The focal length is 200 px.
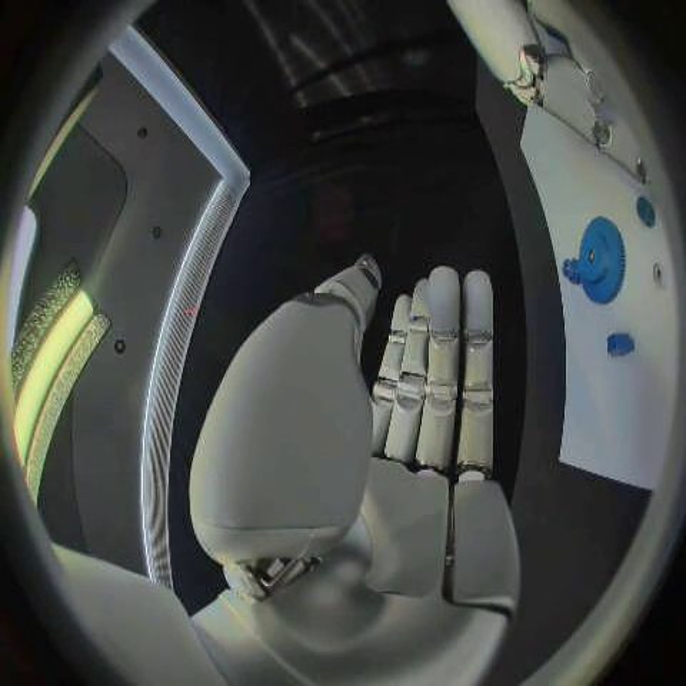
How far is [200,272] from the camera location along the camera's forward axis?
1224 millimetres

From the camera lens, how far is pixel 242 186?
1384mm

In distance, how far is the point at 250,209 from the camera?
125.9cm
